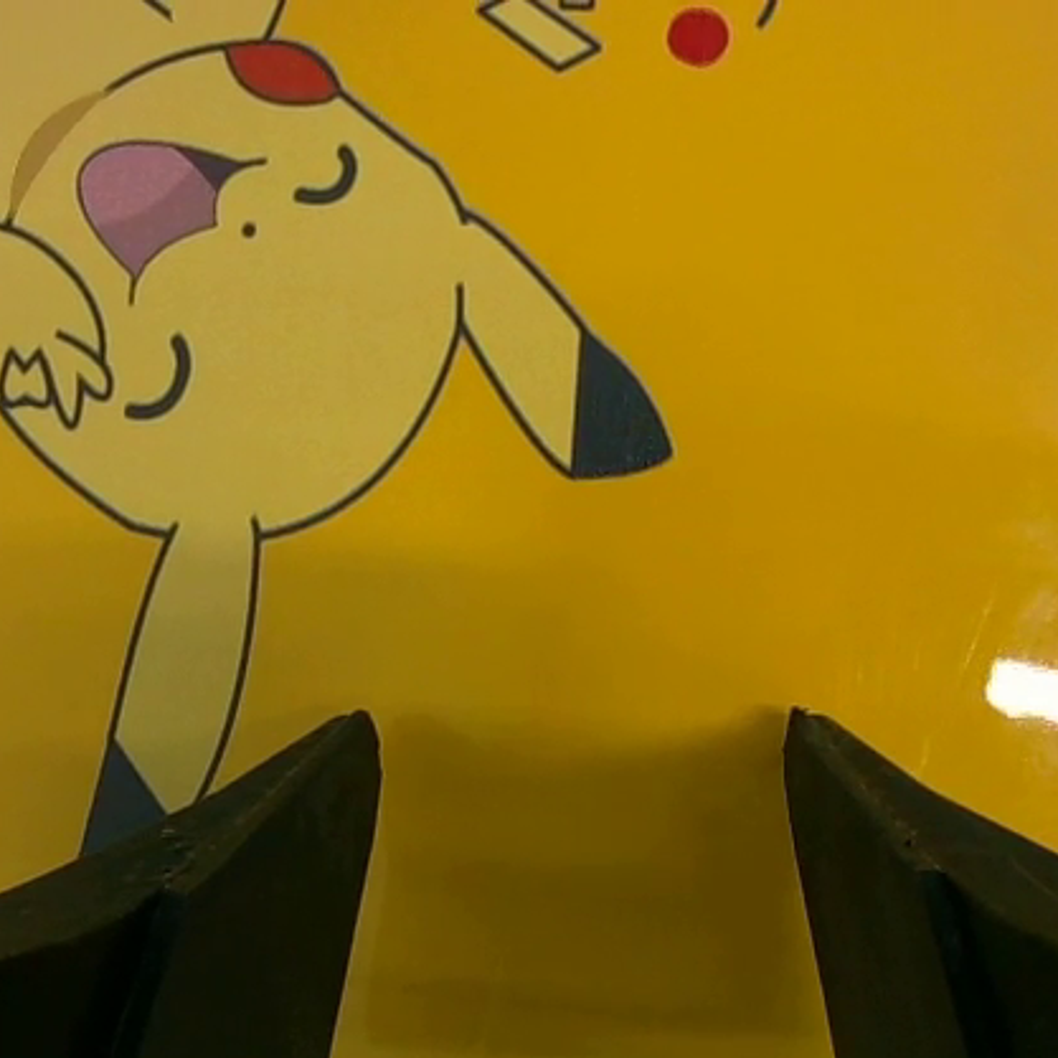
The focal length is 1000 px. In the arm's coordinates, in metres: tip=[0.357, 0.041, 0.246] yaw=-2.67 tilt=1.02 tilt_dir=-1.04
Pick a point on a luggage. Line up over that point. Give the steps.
Luggage: pixel (866, 381)
Where the gripper would land: (578, 734)
Gap right in the picture: about 0.046 m
Gap up in the picture: about 0.055 m
Picture right, in the arm's axes = (cos(yaw), sin(yaw)) = (cos(-2.67), sin(-2.67)) = (-0.891, -0.454)
Picture up, in the arm's axes = (-sin(yaw), cos(yaw)) = (0.454, -0.891)
Move = gap right * picture right + gap up * picture up = 0.046 * (-0.891, -0.454) + 0.055 * (0.454, -0.891) = (-0.016, -0.070) m
Goal = tip + move = (0.357, 0.041) + (-0.016, -0.070) = (0.341, -0.029) m
Length of the move = sqrt((-0.016)^2 + (-0.070)^2) = 0.072 m
Lined up before the move (within 0.02 m)? 0.072 >= 0.02, so no
